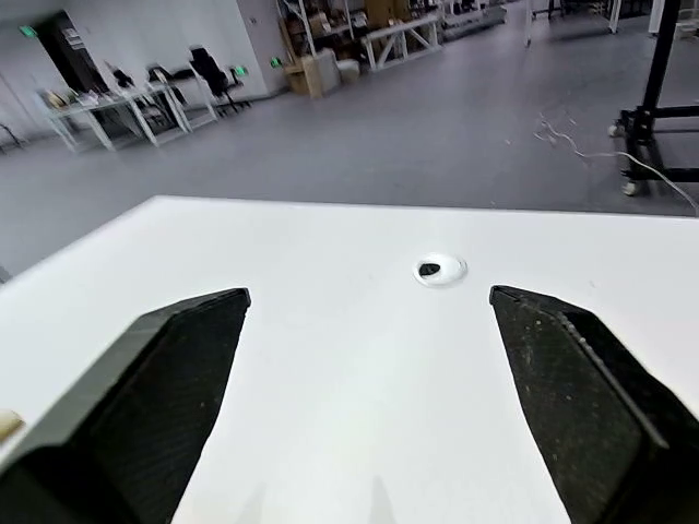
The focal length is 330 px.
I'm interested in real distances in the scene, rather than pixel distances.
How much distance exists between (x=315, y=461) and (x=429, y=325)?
0.15 m

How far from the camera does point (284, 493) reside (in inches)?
8.80

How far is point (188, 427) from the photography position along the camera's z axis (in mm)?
69

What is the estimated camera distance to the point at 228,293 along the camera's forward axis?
0.09 m

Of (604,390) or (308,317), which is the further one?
(308,317)

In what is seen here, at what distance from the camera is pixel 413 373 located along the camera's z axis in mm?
276

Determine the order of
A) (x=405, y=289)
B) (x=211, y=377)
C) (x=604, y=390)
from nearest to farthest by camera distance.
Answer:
(x=604, y=390)
(x=211, y=377)
(x=405, y=289)

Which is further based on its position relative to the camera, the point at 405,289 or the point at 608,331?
the point at 405,289

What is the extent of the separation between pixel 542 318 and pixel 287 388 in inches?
10.24

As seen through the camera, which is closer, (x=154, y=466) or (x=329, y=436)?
(x=154, y=466)

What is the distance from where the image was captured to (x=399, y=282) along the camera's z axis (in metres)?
0.37

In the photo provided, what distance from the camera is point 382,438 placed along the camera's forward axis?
240 millimetres

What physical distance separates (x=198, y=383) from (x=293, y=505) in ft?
0.63

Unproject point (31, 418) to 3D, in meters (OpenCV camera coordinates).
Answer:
(-0.339, 0.144, 0.334)

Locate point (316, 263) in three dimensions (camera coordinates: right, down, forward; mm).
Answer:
(-60, -19, 431)

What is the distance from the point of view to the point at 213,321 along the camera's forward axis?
81 mm

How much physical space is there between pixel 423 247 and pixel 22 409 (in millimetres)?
476

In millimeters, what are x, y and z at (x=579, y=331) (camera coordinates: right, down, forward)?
(42, 10, 64)

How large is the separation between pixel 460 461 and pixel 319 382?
0.418 feet

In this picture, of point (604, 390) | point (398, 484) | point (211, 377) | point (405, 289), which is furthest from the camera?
point (405, 289)

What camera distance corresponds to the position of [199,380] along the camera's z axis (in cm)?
7.3

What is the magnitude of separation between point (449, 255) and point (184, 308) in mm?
340

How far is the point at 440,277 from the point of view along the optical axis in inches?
14.05
